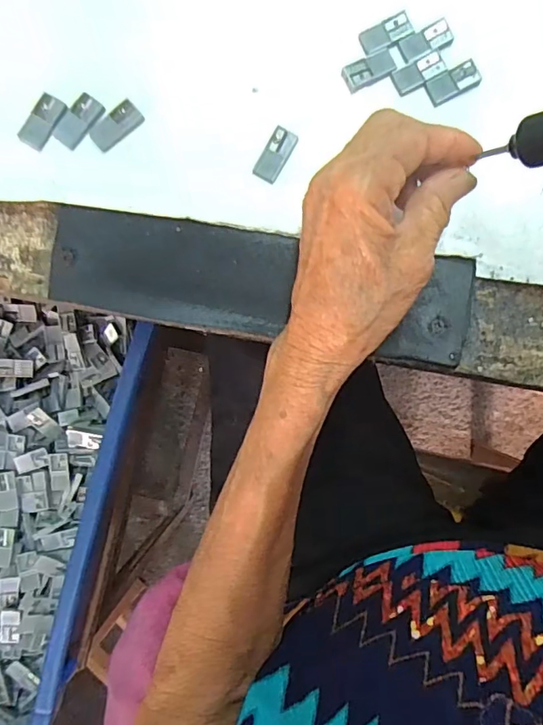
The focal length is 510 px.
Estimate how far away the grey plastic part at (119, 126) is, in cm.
26.8
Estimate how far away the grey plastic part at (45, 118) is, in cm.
26.5
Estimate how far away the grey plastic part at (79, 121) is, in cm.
26.5
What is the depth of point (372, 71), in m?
0.27
